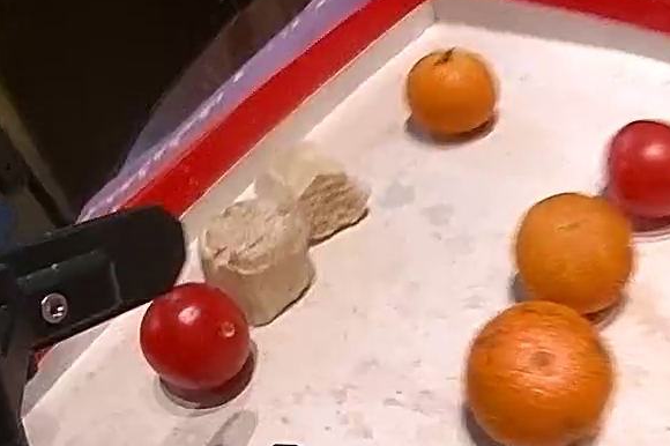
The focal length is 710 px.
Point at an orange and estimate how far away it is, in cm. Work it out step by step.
Position in the image: (542, 373)
Edges: (466, 362), (610, 390)
Size in pixels = sqrt((610 - 466)^2 + (390 - 362)^2) = 147 px
Physical size: about 3.3 cm
Depth = focal length * physical size / size in pixels = 710 * 3.3 / 147 = 15.9 cm
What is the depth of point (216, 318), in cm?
18.7
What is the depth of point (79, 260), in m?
0.112
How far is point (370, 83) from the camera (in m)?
0.303
